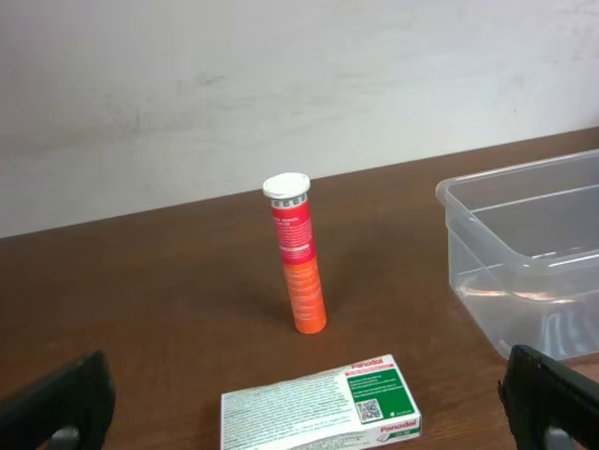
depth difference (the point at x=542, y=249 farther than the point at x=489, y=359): 8.2 cm.
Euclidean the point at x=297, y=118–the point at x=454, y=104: 24.2 cm.
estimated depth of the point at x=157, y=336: 37.8 cm.
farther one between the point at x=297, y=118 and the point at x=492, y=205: The point at x=297, y=118.
